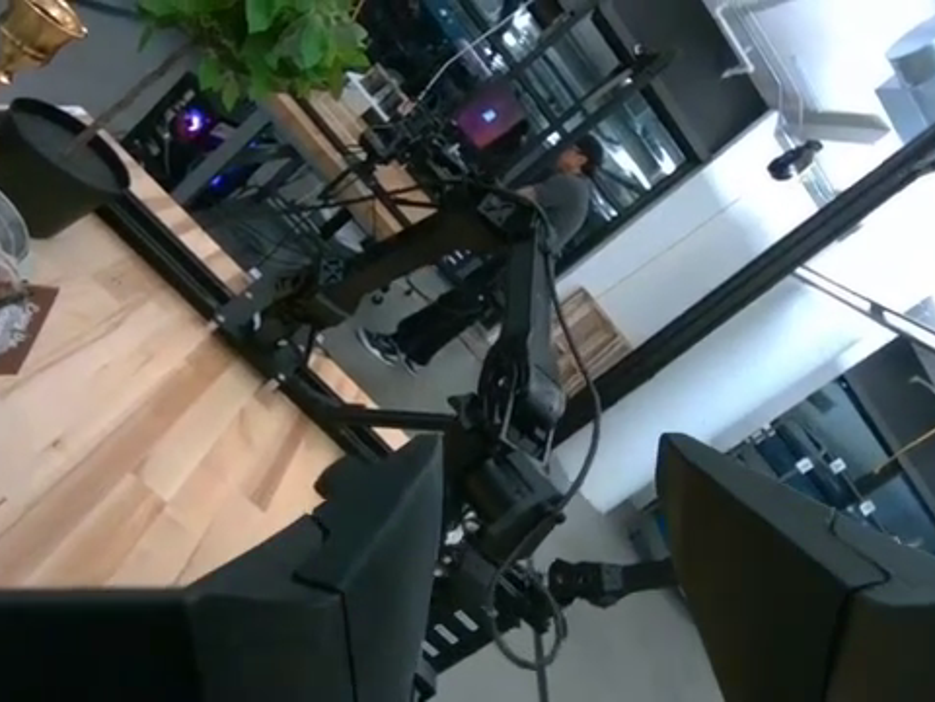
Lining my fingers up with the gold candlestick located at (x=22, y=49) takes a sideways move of 23.8 cm left.
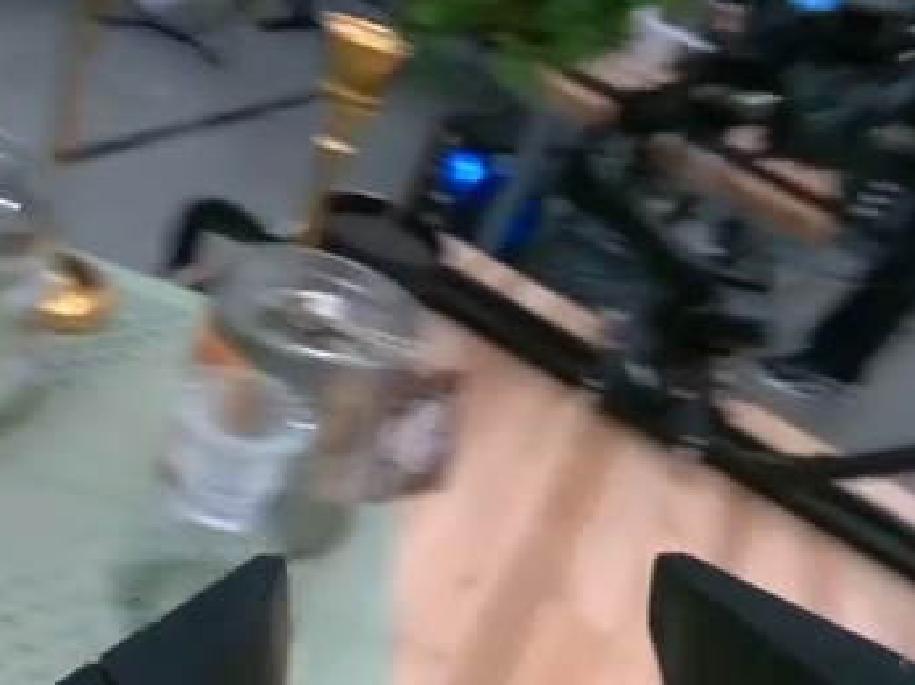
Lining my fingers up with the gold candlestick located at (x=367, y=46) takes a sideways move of 2.3 cm left.
